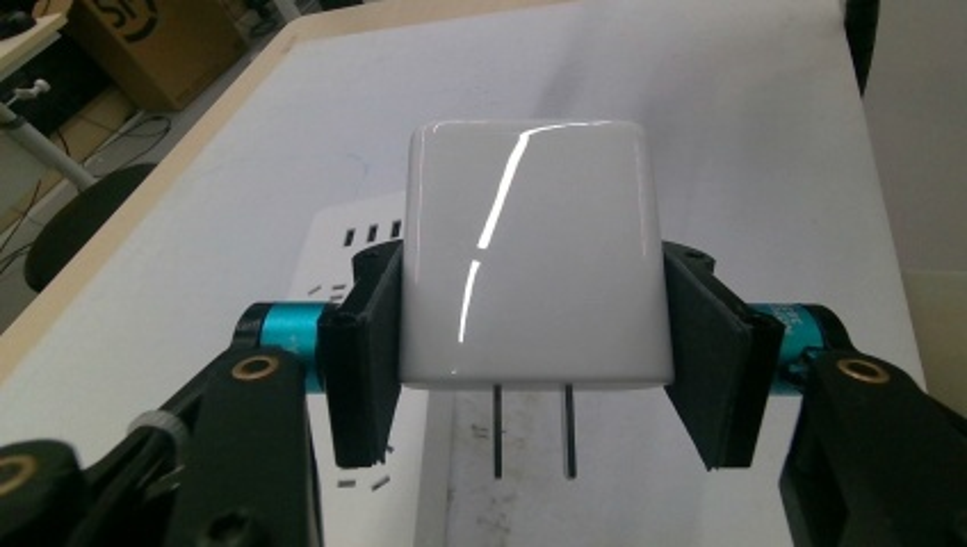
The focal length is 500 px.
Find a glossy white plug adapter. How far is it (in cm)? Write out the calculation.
Position in the image: (534, 308)
Edges: (404, 255), (660, 255)
Apparent size = 660 − 404 = 256 px
Actual size ≈ 4.8 cm
Distance = focal length × actual size / apparent size = 500 × 4.8 / 256 = 9.4 cm
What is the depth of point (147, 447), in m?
0.06
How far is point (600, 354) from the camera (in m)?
0.09
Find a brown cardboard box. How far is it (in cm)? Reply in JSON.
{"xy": [165, 44], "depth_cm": 220.8}
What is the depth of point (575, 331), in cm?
9.0
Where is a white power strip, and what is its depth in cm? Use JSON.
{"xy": [384, 500], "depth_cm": 18.1}
